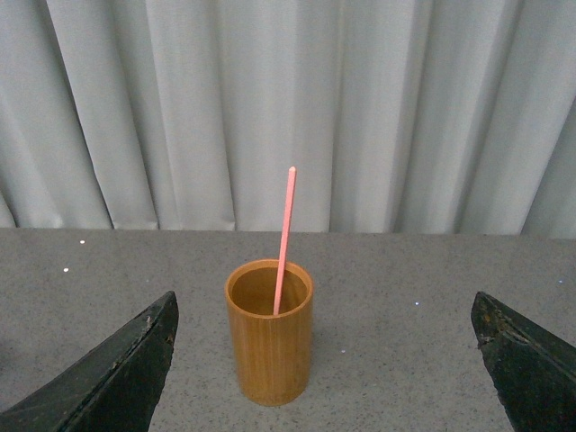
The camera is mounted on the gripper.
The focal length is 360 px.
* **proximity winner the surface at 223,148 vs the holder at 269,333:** The holder at 269,333.
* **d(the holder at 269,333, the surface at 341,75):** 41.9 centimetres.
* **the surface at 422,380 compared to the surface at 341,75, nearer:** The surface at 422,380.
